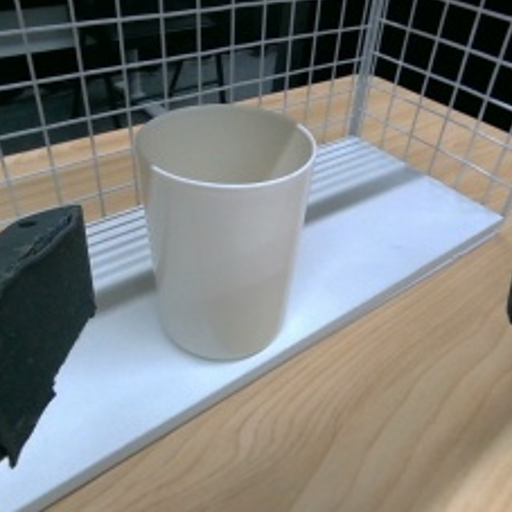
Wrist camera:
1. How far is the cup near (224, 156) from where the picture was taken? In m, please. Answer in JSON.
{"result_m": 0.235}
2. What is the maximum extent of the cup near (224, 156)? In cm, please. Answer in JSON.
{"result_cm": 11.7}
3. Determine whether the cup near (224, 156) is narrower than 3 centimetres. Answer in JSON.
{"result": false}
